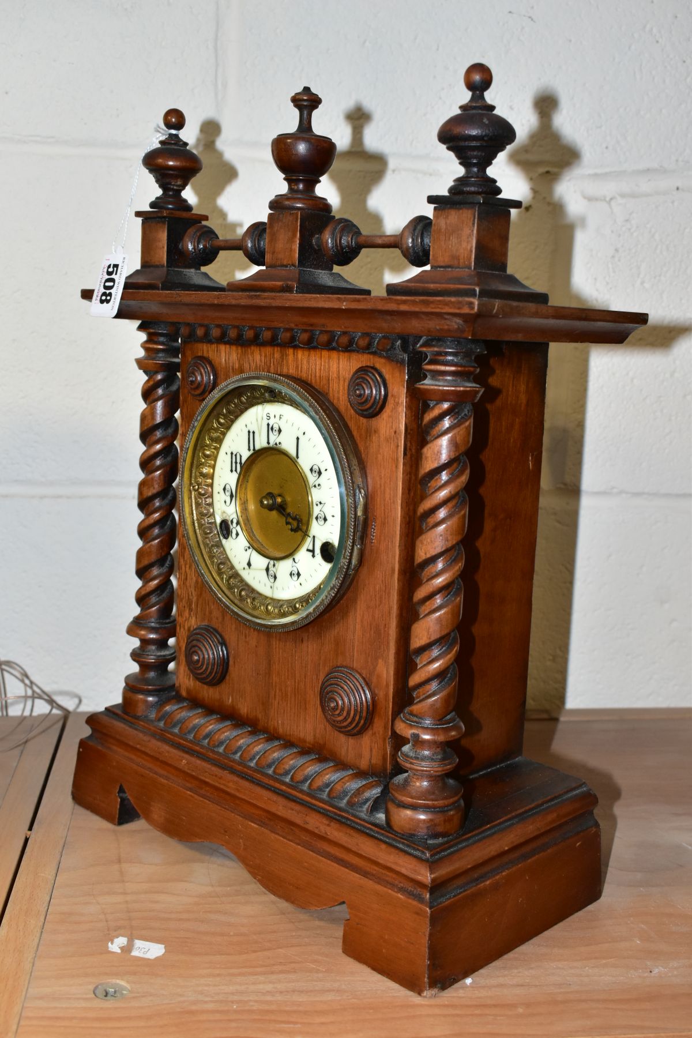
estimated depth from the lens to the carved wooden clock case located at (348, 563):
85.0 cm
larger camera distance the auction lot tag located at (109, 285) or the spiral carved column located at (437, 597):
The auction lot tag
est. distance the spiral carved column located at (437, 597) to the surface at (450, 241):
16.2 cm
